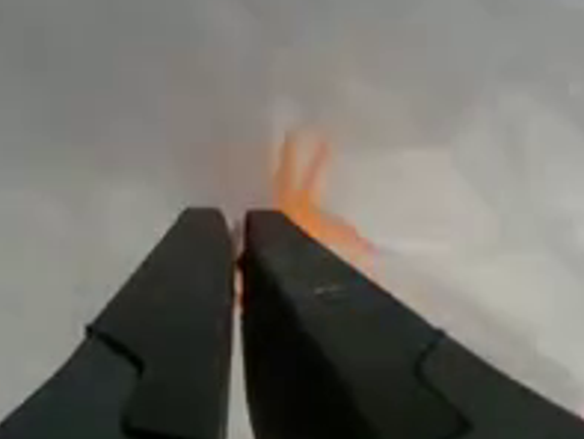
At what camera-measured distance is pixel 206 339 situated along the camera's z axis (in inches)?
2.99

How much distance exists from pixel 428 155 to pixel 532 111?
0.015m

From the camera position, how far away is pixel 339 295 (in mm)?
86

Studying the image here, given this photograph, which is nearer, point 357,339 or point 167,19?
point 357,339

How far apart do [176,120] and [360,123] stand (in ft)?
0.081

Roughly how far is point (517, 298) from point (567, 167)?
0.068 ft

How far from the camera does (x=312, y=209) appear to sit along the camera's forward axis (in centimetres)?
13.4

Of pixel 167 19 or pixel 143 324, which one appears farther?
pixel 167 19

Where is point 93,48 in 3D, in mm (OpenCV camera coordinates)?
(-25, -21, 118)

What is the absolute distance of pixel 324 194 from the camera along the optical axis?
0.438 feet

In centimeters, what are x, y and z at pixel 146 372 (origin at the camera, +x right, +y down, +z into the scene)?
(-1.1, 1.1, 7.0)

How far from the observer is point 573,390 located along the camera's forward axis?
0.156 meters

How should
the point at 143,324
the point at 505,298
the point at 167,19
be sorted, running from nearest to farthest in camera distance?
the point at 143,324 < the point at 167,19 < the point at 505,298

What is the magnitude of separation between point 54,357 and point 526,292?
0.068 m

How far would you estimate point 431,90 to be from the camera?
0.131 m

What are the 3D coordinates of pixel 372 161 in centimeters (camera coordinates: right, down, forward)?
(1.0, -0.8, 13.3)

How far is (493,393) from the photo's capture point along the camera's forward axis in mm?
71

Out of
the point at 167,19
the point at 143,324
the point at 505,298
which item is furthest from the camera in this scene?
the point at 505,298

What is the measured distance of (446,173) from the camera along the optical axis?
0.447ft

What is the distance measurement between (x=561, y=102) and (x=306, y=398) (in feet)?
0.236

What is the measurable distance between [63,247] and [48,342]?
0.015 meters

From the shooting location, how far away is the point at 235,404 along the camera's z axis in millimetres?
140
